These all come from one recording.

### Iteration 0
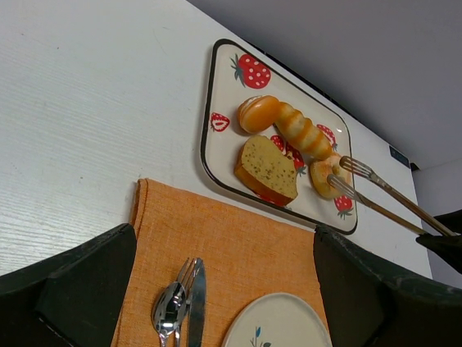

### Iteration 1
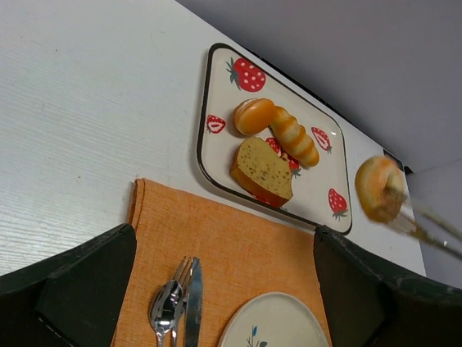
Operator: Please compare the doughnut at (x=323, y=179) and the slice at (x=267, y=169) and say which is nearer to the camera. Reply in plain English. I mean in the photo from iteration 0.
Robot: Of the doughnut at (x=323, y=179) and the slice at (x=267, y=169), the shallower in depth is the slice.
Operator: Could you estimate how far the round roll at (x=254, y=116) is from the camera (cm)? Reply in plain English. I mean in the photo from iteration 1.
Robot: The camera is separated from the round roll at (x=254, y=116) by 48.1 cm.
